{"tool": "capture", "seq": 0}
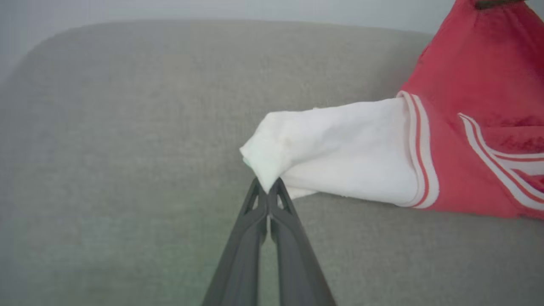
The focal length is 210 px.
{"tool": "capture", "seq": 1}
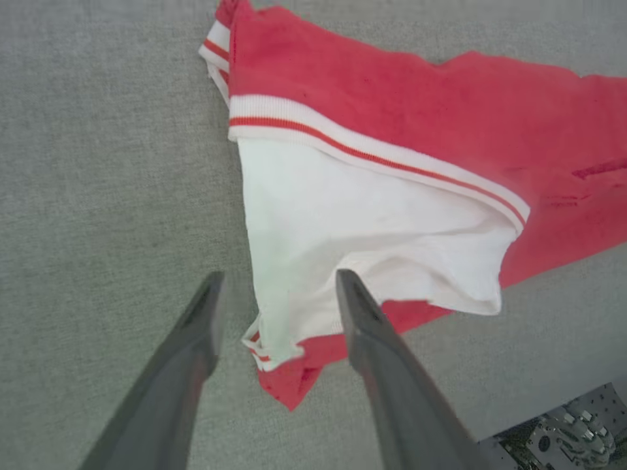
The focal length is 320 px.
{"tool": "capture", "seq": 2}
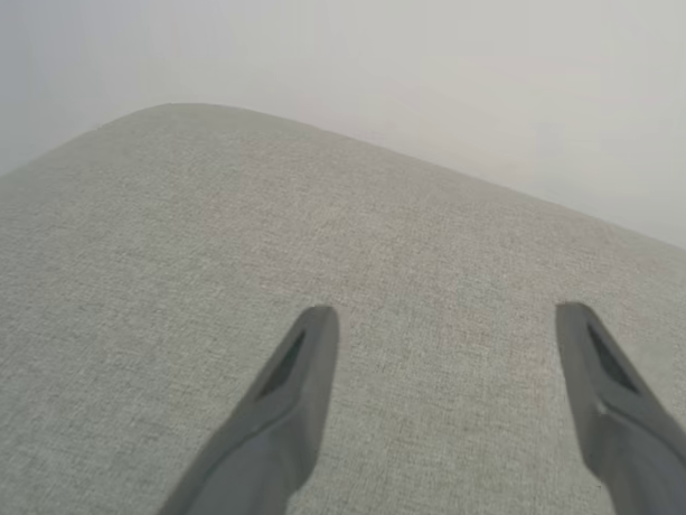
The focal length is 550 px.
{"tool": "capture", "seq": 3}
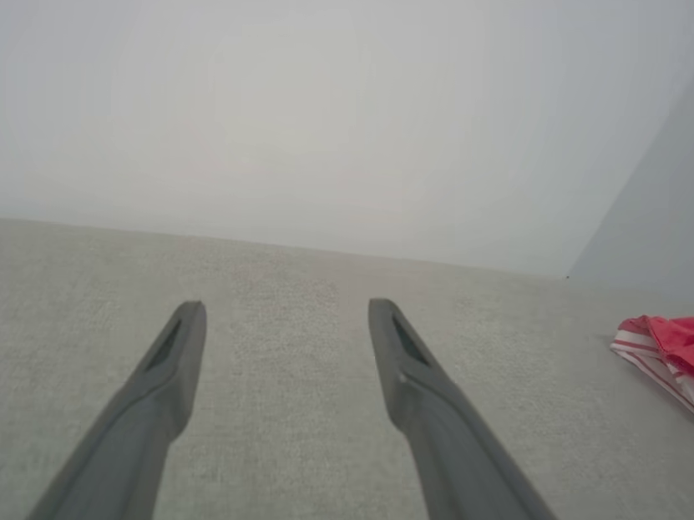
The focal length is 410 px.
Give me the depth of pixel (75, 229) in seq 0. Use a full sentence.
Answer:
The z-distance from the camera to pixel (75, 229) in seq 0 is 13.5 centimetres.
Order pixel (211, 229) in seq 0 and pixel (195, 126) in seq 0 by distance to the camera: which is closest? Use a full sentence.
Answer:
Comparing how far pixel (211, 229) in seq 0 and pixel (195, 126) in seq 0 are from the camera, the nearer is pixel (211, 229) in seq 0.
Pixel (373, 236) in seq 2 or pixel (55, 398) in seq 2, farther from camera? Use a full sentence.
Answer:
As for pixel (373, 236) in seq 2 and pixel (55, 398) in seq 2, the farther away is pixel (373, 236) in seq 2.
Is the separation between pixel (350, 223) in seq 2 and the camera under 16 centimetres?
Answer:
No
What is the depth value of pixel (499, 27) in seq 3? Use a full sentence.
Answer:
The depth at pixel (499, 27) in seq 3 is 46.5 centimetres.
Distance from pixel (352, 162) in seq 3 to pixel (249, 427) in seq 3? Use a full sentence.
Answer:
Between pixel (249, 427) in seq 3 and pixel (352, 162) in seq 3, the distance is 38.2 centimetres.
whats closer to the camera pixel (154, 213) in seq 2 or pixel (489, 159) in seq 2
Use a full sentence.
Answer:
Depth-wise, of pixel (154, 213) in seq 2 and pixel (489, 159) in seq 2, the nearer is pixel (154, 213) in seq 2.
